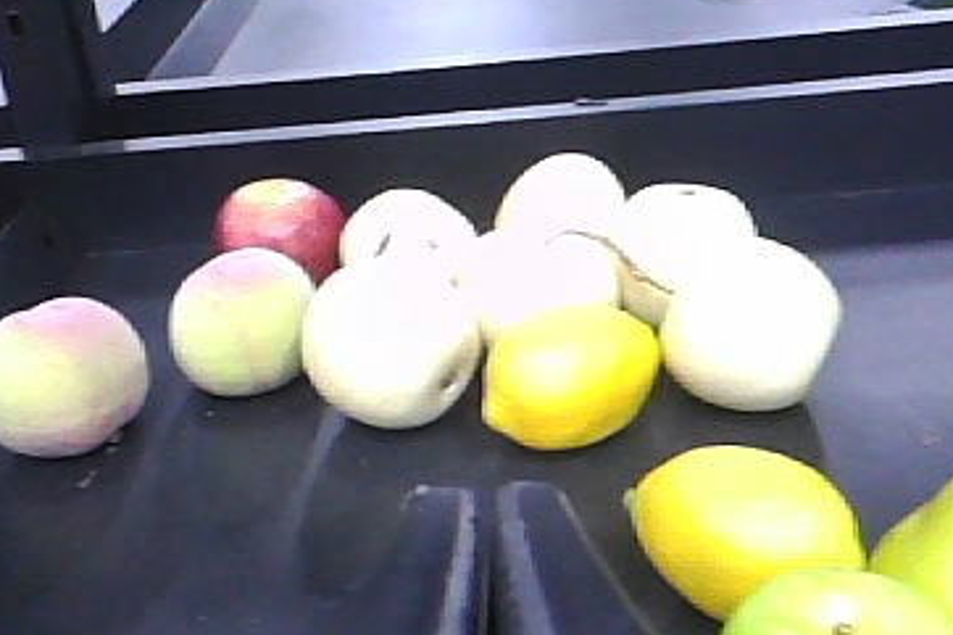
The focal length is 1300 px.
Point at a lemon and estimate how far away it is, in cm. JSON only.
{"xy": [730, 517], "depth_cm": 47.0}
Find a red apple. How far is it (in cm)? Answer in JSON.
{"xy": [280, 214], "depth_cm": 74.1}
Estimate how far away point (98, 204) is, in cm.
86.1
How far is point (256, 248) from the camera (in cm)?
70.3
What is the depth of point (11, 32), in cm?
84.1
